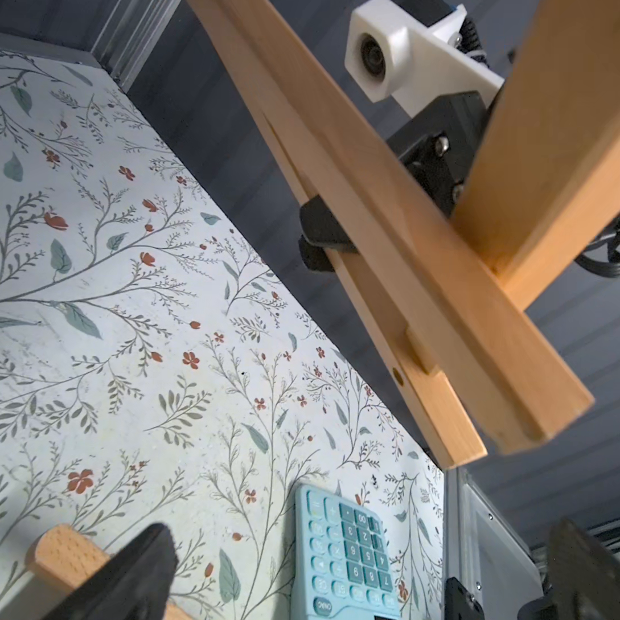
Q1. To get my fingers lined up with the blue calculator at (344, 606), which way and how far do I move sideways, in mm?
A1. Left: 11 millimetres.

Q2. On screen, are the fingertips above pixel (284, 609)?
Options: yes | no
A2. yes

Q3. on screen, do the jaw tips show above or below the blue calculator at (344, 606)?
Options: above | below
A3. above

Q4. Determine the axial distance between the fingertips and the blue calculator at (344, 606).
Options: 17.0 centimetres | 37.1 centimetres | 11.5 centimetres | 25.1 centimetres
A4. 11.5 centimetres

